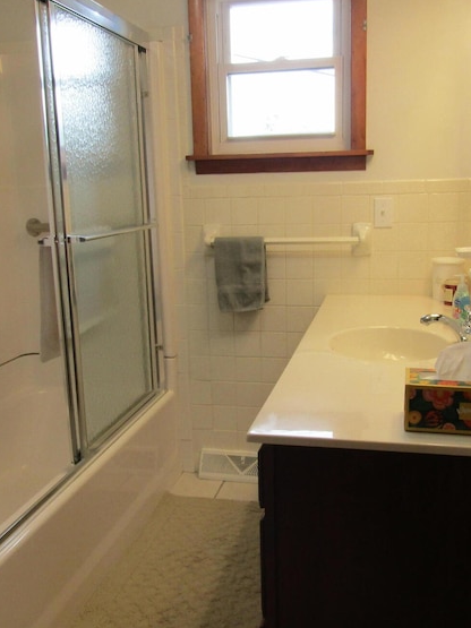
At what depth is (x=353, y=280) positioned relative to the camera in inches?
101

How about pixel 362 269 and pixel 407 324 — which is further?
pixel 362 269

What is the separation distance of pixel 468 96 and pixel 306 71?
0.61m

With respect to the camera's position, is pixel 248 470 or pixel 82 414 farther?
pixel 248 470

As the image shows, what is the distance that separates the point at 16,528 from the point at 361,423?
97 cm

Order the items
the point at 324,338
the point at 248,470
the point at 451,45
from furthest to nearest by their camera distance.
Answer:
the point at 248,470 > the point at 451,45 > the point at 324,338

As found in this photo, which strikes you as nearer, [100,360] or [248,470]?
[100,360]

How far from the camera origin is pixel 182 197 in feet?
8.69

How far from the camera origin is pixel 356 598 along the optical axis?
1229 mm

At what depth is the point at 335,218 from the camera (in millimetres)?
2544

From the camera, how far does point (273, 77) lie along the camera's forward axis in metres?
2.53

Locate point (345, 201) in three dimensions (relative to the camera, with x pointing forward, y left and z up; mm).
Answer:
(2527, -432, 438)

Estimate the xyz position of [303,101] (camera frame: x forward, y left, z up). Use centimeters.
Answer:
(252, -27, 83)

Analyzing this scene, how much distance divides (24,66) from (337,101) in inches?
49.0

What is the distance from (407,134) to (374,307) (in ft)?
2.23

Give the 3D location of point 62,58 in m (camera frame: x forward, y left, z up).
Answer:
(1.94, 0.52, 0.77)

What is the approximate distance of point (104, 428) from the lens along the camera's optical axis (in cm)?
222

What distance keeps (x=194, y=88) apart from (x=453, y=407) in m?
1.81

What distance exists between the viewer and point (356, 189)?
251 cm

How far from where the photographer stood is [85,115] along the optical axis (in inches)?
82.2

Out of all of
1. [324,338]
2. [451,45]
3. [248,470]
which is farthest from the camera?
[248,470]

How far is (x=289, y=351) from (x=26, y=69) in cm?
154

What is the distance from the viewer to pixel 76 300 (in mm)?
2025
